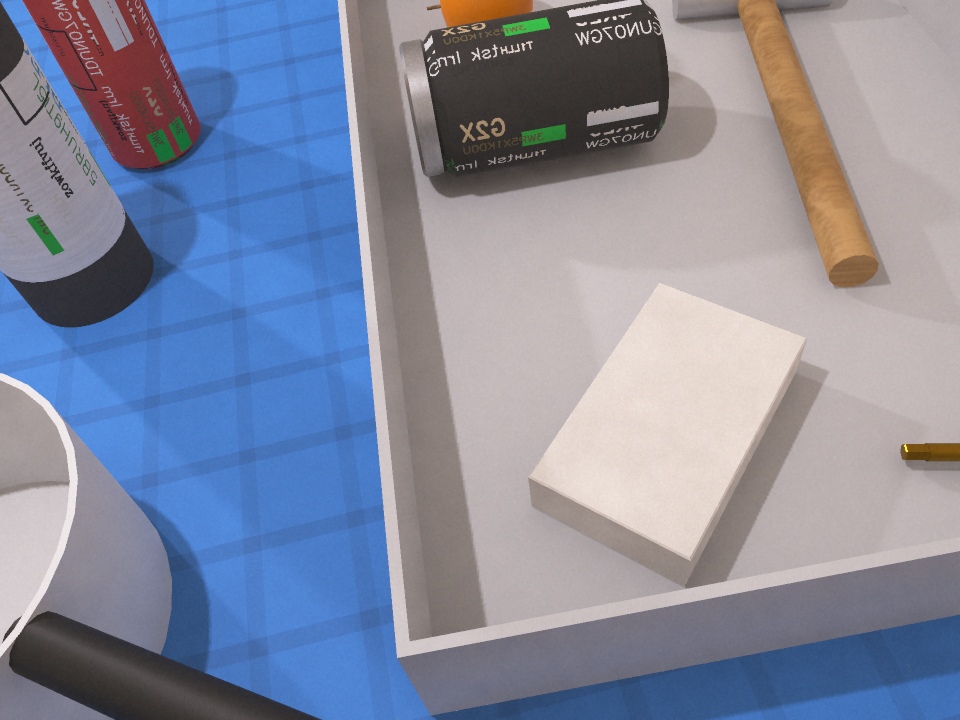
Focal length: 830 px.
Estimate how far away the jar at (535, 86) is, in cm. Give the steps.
Actual size ≈ 14.9 cm
Opposite edges: (410, 110), (667, 62)
Size in pixels = √((667 − 410)² + (110 − 62)²) = 261 px
Depth = focal length × actual size ÷ size in pixels = 830 × 14.9 ÷ 261 = 47.4 cm
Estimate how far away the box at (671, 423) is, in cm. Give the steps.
Actual size ≈ 7.8 cm
Opposite edges: (592, 382), (747, 463)
Size in pixels = √((747 − 592)² + (463 − 382)²) = 175 px
Depth = focal length × actual size ÷ size in pixels = 830 × 7.8 ÷ 175 = 37.0 cm
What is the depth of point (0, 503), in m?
0.417
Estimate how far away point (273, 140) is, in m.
0.582
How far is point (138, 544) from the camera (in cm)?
35.6
